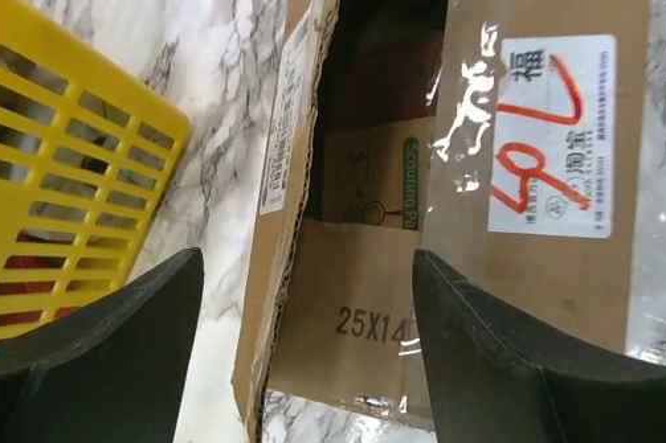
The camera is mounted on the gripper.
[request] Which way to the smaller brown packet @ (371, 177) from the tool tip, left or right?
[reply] Right.
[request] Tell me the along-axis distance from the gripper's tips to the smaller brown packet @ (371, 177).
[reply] Something like 8.0 cm.
